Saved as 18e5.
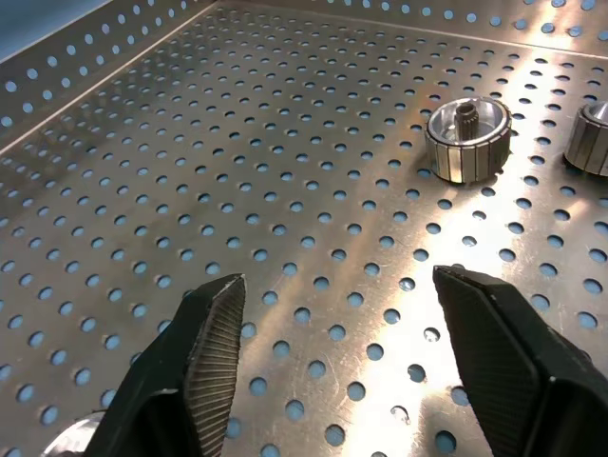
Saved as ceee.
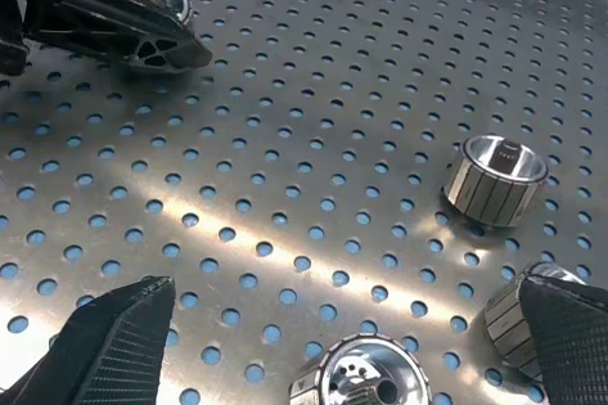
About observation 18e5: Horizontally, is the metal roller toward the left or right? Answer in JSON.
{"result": "right"}
